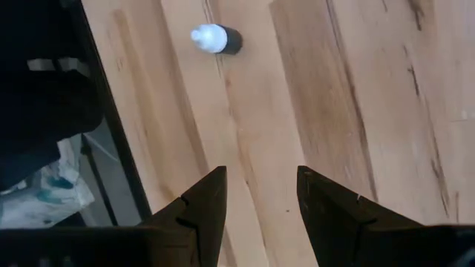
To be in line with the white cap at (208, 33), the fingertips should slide 0.03 meters to the left.
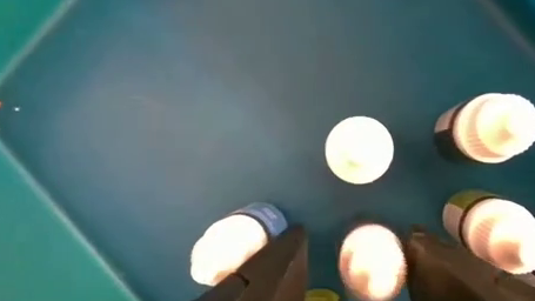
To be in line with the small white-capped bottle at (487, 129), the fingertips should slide 0.03 meters to the right.
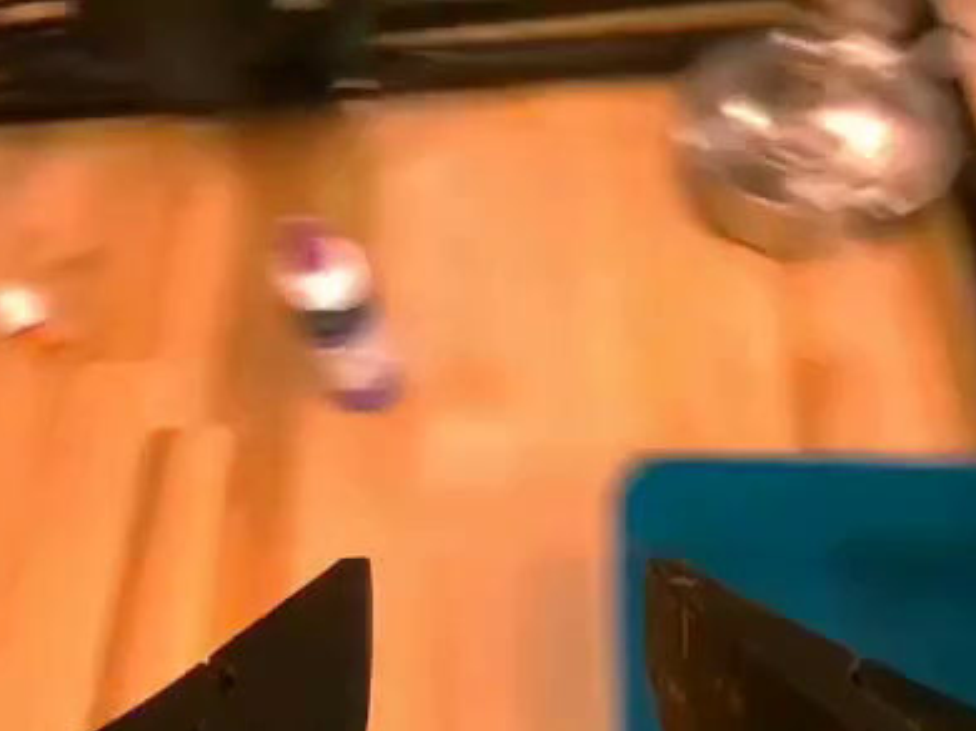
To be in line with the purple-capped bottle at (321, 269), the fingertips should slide 0.06 meters to the left.
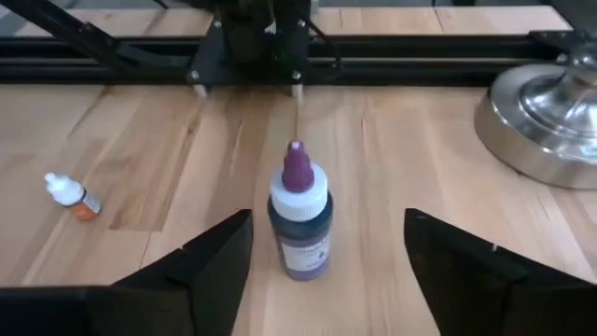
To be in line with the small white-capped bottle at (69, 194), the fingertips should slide 0.18 meters to the left.
